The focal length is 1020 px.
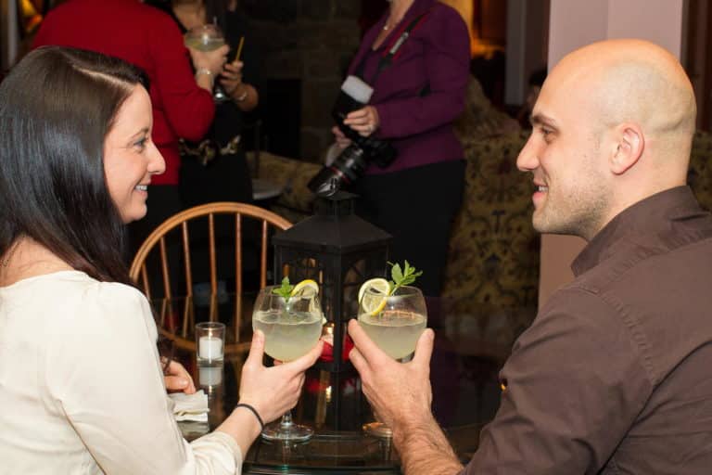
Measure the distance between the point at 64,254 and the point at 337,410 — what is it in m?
0.60

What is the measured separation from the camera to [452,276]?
14.4 feet

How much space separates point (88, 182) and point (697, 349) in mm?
802

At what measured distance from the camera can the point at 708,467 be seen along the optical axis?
1187mm

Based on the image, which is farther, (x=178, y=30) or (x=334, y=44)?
(x=334, y=44)

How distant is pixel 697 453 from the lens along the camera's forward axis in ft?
3.89

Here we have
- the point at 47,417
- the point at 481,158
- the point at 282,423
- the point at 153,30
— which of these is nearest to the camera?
the point at 47,417

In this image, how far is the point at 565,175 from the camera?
4.68ft

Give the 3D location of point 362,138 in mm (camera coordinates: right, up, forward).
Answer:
(19, 311, 3215)

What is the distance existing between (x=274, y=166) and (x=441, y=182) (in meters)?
1.58

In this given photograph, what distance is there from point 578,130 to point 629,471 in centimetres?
46

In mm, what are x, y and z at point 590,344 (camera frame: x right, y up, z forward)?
(269, -123, 1171)

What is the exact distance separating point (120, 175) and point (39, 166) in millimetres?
143

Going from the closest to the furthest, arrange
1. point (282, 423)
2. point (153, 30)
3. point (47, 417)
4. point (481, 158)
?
point (47, 417) < point (282, 423) < point (153, 30) < point (481, 158)

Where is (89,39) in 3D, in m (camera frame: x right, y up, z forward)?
(-0.74, 0.55, 2.81)

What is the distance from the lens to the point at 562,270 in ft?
10.8

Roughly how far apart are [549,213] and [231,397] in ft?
2.24

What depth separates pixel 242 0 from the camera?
7559mm

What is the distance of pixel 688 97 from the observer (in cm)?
140

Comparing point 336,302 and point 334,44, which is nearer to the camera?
point 336,302

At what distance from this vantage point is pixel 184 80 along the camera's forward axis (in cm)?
288

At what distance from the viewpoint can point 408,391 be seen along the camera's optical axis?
1568 mm

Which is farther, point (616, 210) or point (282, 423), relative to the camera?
point (282, 423)
